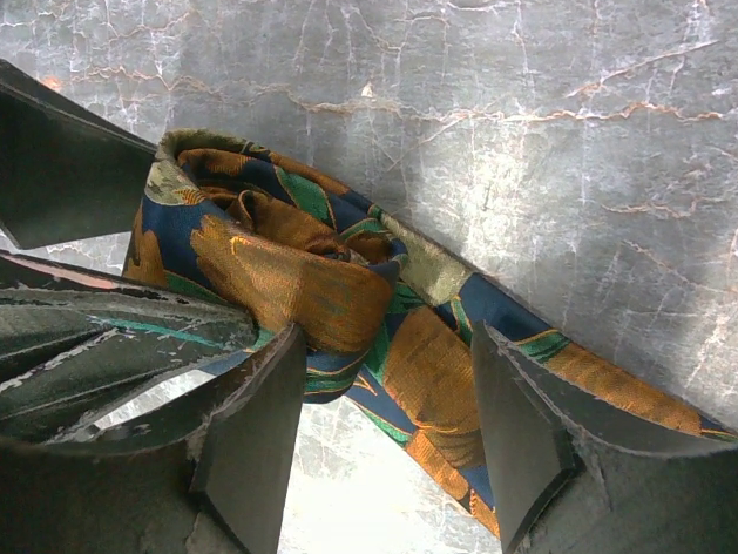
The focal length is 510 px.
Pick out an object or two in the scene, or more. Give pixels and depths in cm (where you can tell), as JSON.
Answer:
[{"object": "flat strip", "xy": [602, 383]}, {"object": "coil", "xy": [263, 256], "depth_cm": 13.3}]

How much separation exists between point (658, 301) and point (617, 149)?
0.142ft

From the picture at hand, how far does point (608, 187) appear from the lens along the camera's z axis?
138mm

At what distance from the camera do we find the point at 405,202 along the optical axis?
170 millimetres

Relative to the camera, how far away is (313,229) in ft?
0.536

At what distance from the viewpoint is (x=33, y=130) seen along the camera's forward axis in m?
0.158

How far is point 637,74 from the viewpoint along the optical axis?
0.429ft

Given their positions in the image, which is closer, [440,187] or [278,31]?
[440,187]

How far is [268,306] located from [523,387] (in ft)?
0.243

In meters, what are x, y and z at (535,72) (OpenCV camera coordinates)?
(0.048, -0.059, 0.144)

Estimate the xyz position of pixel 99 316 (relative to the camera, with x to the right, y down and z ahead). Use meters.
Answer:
(-0.063, 0.009, 0.122)

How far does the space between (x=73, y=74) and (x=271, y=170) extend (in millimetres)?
150

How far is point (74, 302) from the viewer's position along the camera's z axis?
0.117m

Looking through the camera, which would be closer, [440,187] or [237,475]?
[237,475]

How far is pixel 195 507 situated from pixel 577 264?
119 mm

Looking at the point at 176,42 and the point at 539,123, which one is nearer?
the point at 539,123

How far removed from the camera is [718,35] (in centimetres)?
12.1

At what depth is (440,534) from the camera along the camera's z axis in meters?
0.182
